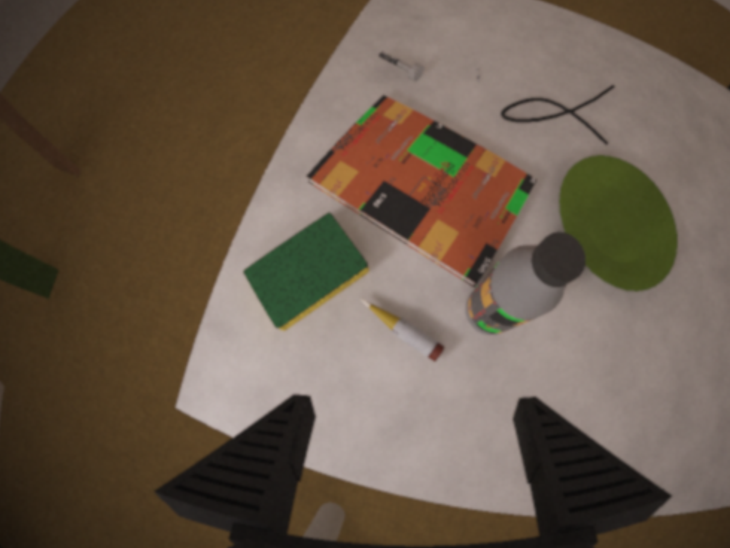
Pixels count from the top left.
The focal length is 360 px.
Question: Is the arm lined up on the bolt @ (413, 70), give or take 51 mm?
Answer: nope

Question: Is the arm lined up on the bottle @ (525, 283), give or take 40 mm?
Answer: nope

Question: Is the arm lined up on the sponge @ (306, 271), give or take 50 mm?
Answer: nope

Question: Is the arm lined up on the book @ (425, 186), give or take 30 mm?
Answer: yep

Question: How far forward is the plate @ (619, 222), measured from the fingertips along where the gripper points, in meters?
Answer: 0.284 m

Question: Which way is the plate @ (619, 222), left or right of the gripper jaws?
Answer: right

